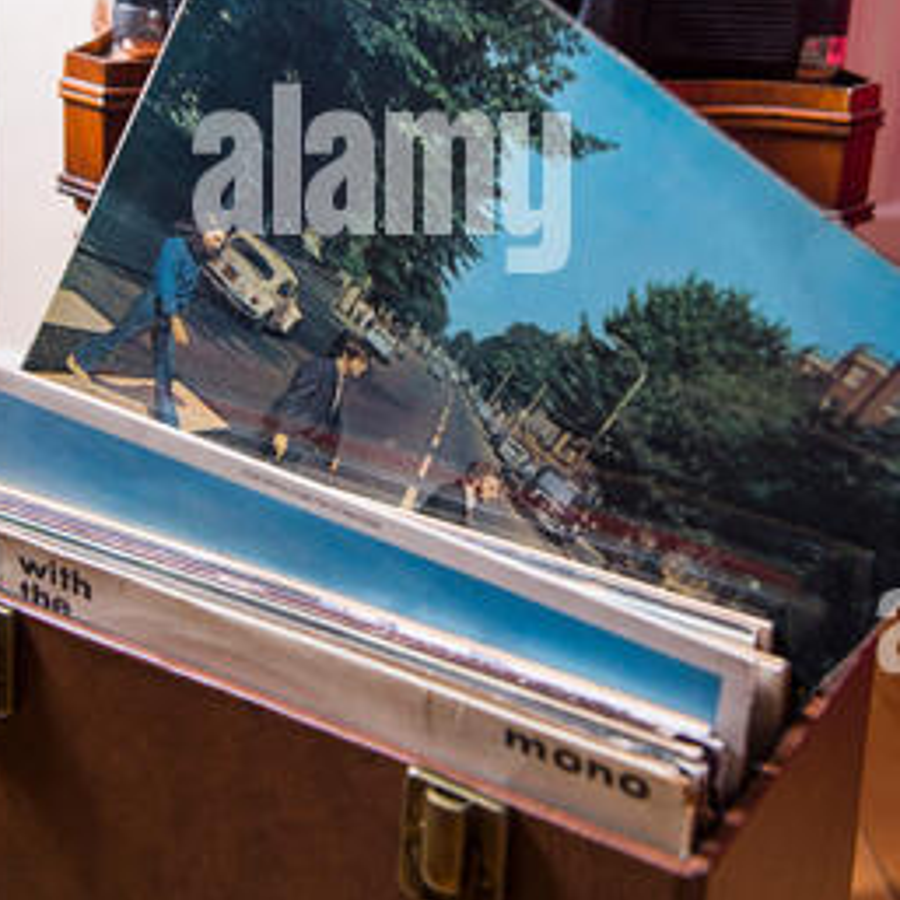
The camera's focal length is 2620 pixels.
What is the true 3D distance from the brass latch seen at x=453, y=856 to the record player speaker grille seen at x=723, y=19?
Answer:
52.8 centimeters
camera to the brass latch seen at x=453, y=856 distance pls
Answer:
84.5 centimeters
